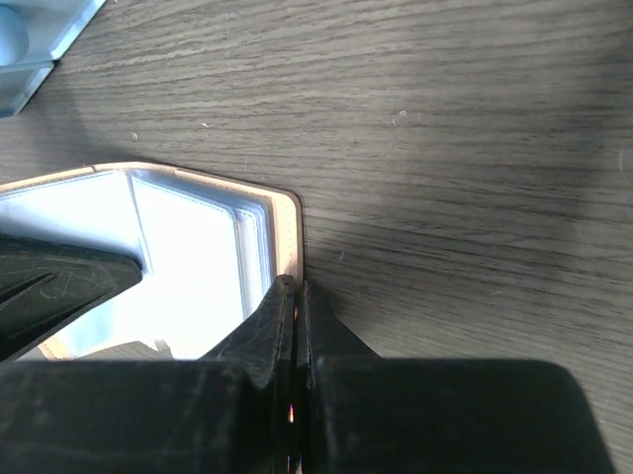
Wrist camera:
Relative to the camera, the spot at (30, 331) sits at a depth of 18.8 cm.
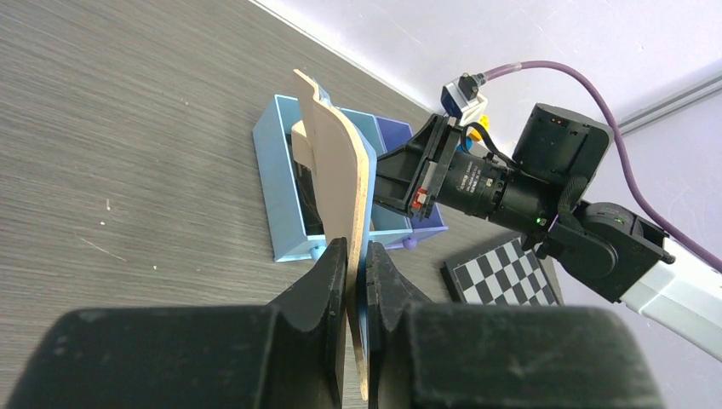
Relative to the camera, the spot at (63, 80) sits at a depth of 33.1 cm.
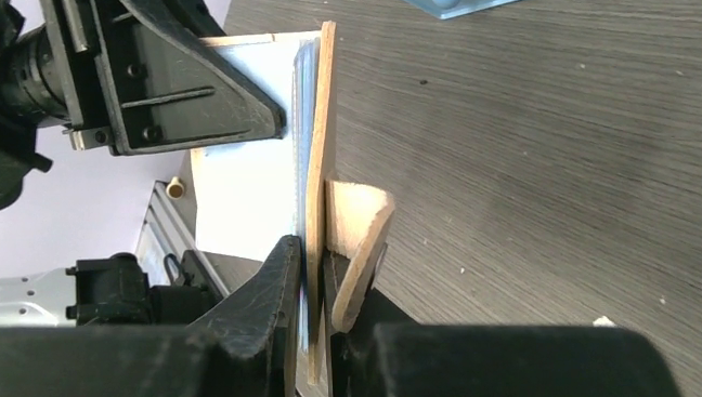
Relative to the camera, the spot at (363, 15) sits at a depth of 40.2 cm.
